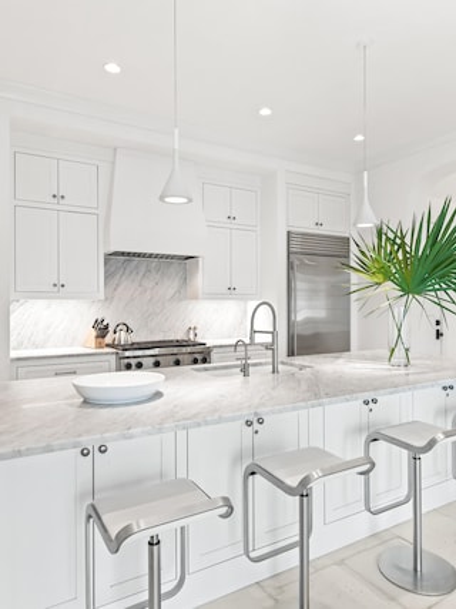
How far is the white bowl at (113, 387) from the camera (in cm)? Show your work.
Edges: (73, 388), (164, 383)
Actual size ≈ 35.7 cm
Size in the image = √((164 − 73)² + (388 − 383)²) = 91 px
Focal length ≈ 460 px
Distance = focal length × actual size / size in the image = 460 × 35.7 / 91 = 180.5 cm
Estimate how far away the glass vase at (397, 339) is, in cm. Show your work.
Edges: (399, 304), (399, 367)
Actual size ≈ 39.0 cm
Size in the image = 367 − 304 = 63 px
Distance = focal length × actual size / size in the image = 460 × 39.0 / 63 = 284.8 cm
